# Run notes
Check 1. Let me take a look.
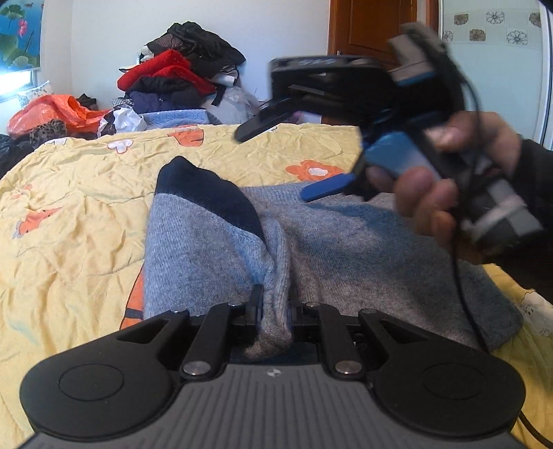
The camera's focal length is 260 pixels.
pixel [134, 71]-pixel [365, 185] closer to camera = pixel [365, 185]
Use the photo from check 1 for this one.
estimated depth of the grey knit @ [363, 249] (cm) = 20.9
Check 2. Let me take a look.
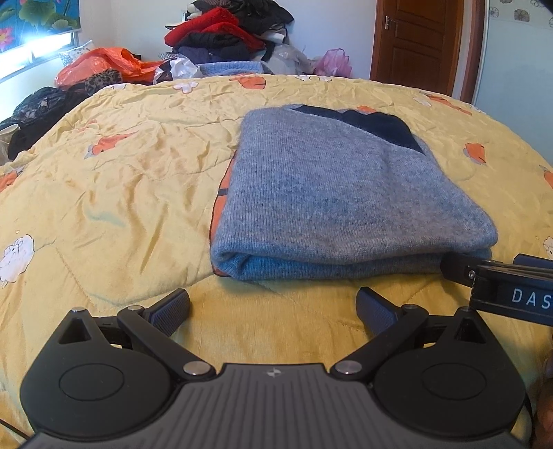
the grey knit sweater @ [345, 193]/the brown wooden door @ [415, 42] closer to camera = grey knit sweater
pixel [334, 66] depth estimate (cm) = 171.5
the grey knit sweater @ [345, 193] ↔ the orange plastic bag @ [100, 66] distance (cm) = 104.2
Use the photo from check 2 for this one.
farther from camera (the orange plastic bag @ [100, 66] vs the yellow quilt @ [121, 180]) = orange plastic bag
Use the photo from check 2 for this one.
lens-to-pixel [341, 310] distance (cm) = 13.9
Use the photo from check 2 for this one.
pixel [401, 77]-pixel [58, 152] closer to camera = pixel [58, 152]
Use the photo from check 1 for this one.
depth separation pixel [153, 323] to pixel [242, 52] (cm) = 180.1
